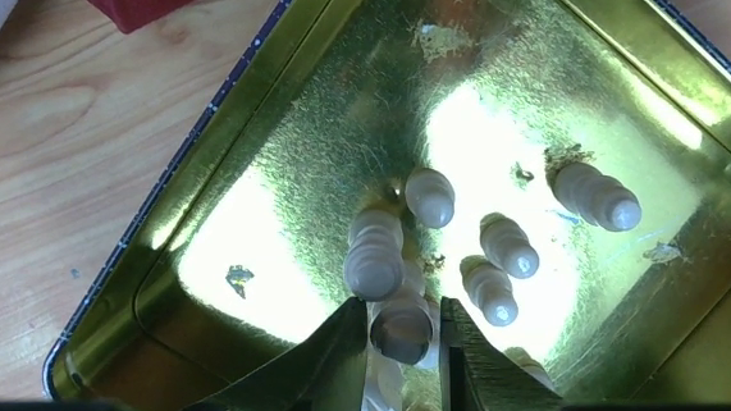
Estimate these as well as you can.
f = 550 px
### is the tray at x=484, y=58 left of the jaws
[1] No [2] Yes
1

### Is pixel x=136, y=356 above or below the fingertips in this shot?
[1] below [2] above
1

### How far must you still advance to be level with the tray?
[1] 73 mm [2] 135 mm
1

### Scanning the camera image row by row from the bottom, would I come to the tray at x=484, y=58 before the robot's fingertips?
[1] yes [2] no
2

